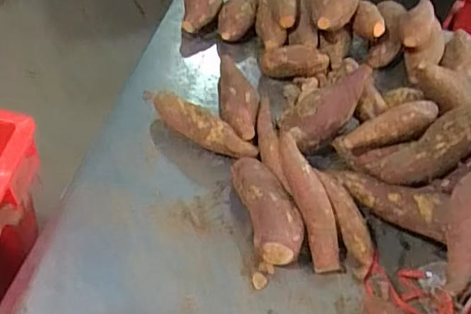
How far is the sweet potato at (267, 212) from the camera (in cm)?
61.0
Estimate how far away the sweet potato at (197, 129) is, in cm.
67.9
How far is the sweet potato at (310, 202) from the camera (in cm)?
59.3
